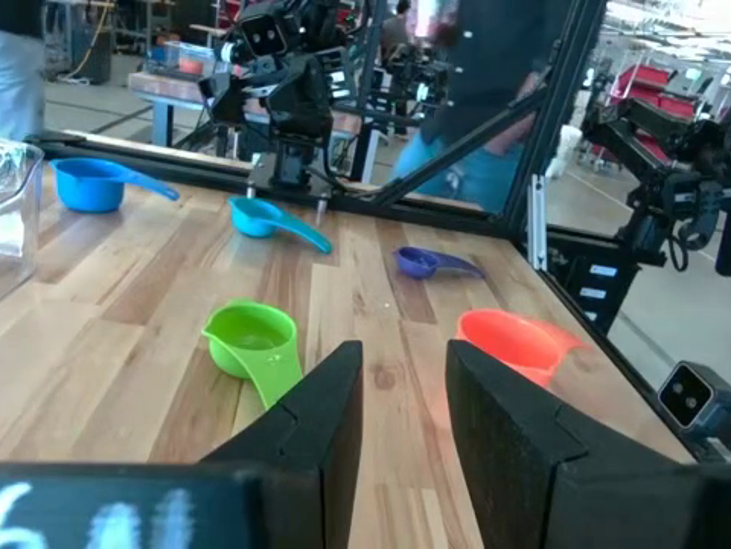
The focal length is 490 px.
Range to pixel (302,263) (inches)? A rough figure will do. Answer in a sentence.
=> The range from the camera to pixel (302,263) is 23 in.
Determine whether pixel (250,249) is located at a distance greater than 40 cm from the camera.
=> yes
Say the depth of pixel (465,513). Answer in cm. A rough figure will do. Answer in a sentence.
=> Pixel (465,513) appears at a camera distance of 30 cm.
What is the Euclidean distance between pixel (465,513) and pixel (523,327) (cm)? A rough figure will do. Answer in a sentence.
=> The Euclidean distance from pixel (465,513) to pixel (523,327) measures 17 cm.
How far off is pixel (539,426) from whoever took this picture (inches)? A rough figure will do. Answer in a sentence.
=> The range from the camera to pixel (539,426) is 3 in.
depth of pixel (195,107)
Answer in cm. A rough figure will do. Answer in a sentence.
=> Pixel (195,107) is at a depth of 175 cm.
